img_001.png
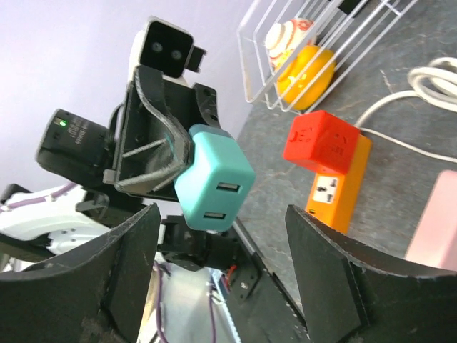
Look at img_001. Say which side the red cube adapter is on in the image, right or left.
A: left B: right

B

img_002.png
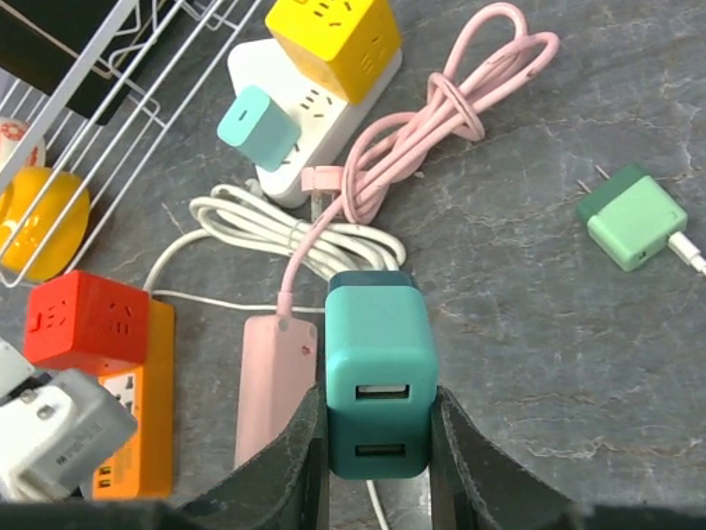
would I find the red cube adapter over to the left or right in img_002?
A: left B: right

A

